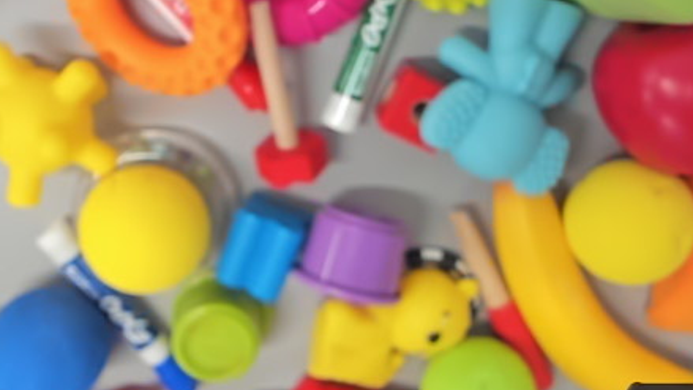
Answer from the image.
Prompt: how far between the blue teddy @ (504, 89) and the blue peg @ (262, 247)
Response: Best guess: 13.9 centimeters.

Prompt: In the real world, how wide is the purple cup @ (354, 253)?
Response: Close to 5.0 centimeters.

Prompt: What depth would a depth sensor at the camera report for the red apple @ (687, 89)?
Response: Estimated at 34.0 centimeters.

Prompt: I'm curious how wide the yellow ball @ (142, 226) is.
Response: 6.2 centimeters or so.

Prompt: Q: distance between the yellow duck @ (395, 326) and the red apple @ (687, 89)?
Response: About 17.6 centimeters apart.

